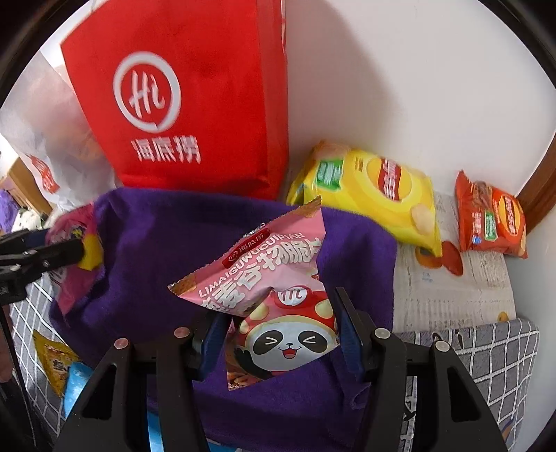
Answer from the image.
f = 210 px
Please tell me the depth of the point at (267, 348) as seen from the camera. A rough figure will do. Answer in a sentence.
The point at (267, 348) lies at roughly 0.09 meters from the camera.
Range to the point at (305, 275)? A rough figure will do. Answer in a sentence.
The depth of the point at (305, 275) is 0.09 meters.
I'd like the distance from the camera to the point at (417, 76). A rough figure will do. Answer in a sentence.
The estimated depth of the point at (417, 76) from the camera is 0.15 meters.
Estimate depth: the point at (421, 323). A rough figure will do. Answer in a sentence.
The estimated depth of the point at (421, 323) from the camera is 0.16 meters.
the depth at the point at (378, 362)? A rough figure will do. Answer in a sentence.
The camera sees the point at (378, 362) at a depth of 0.06 meters.
